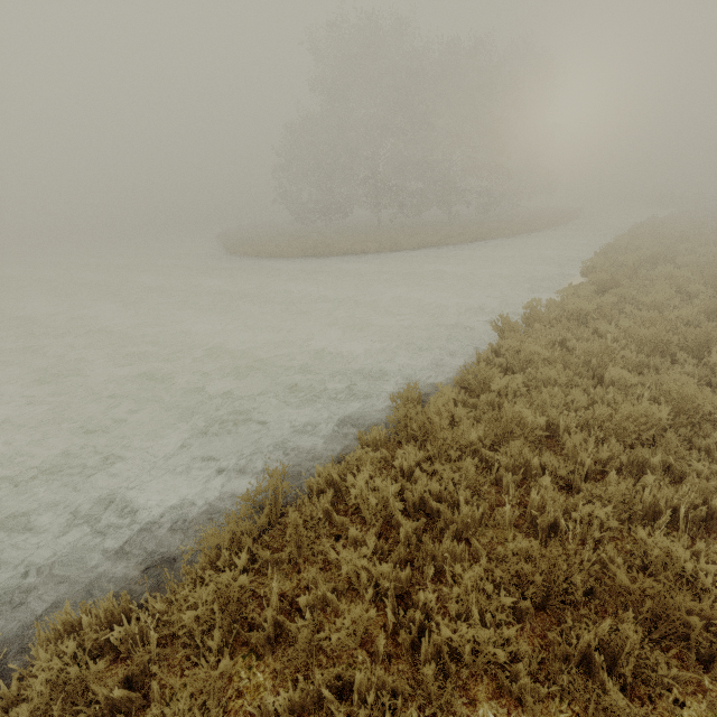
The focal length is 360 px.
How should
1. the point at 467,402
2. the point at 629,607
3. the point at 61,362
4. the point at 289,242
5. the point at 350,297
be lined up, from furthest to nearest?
the point at 289,242
the point at 350,297
the point at 61,362
the point at 467,402
the point at 629,607

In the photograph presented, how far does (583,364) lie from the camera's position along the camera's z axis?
6.34 meters

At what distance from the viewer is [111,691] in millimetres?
2434

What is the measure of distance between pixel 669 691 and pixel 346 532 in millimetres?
2607

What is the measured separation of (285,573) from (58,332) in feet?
43.1

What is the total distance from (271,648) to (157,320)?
12334 mm

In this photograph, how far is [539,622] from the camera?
2.87 m

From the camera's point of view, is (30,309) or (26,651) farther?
(30,309)

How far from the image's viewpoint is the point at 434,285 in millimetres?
15047

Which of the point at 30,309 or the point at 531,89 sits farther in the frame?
the point at 531,89

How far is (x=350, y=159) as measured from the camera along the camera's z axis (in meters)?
35.0

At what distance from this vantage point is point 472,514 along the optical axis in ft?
11.5

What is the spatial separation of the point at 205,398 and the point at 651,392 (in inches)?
304

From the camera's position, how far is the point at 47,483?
17.0ft

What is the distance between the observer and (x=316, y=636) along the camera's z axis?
105 inches

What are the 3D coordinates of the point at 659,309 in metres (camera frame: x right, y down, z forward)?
(7.41, -1.20, 8.83)

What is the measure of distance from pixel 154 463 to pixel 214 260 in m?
22.3

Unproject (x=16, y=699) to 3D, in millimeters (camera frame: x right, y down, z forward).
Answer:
(-2396, 2388, 2510)

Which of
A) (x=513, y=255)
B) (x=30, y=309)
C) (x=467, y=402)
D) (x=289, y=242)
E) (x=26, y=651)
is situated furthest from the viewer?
(x=289, y=242)

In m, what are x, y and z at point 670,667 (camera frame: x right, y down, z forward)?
(2.10, 2.08, 2.41)

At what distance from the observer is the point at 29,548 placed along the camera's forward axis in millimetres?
4043

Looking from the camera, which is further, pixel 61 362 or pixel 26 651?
pixel 61 362

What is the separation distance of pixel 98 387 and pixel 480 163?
3279cm
